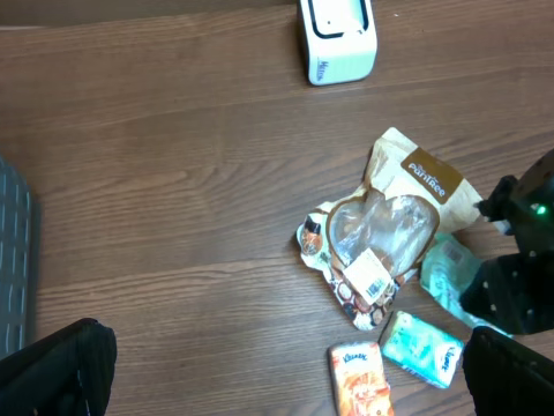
In this image, which is closer: the spot at <206, 273> or the spot at <259, 24>?
spot at <206, 273>
Could you check if the spot at <38, 304> is closer to the camera than 0.2 m? Yes or no?
No.
The spot at <163, 314> — depth? (in m)
0.418
how far apart the spot at <384, 224> and the spot at <259, 24>
(in m)
0.349
Find the distance between the spot at <416, 265> and the camera. (in m)
0.431
how far away is the spot at <38, 304> from the spot at <124, 101>
(in m)
0.271
What's the depth to the spot at <124, 101>? (in m)
0.505
